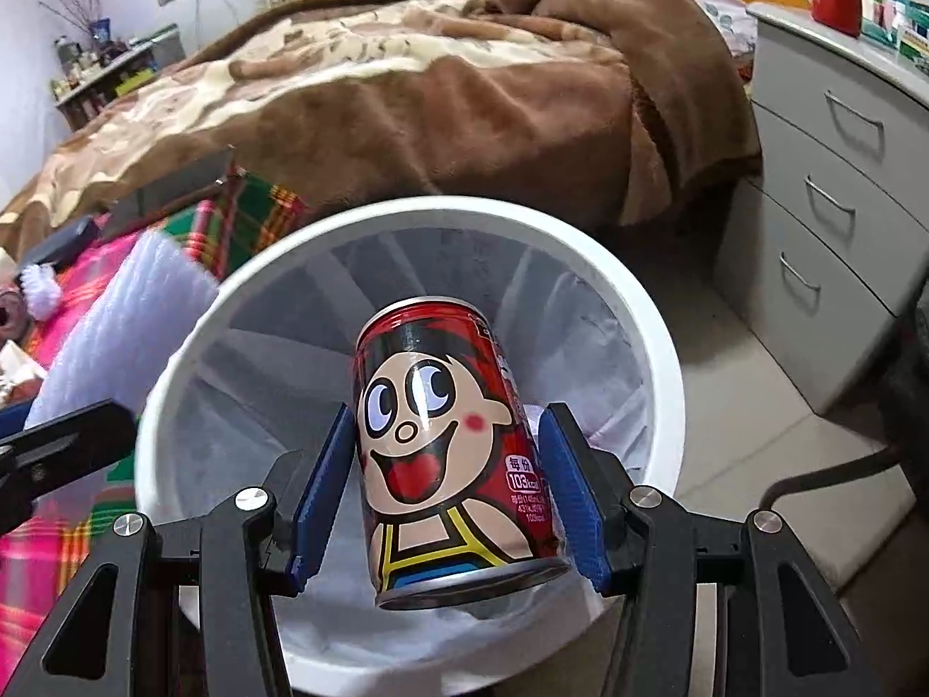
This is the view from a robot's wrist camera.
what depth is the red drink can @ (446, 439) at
97 millimetres
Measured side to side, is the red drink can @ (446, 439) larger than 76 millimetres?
No
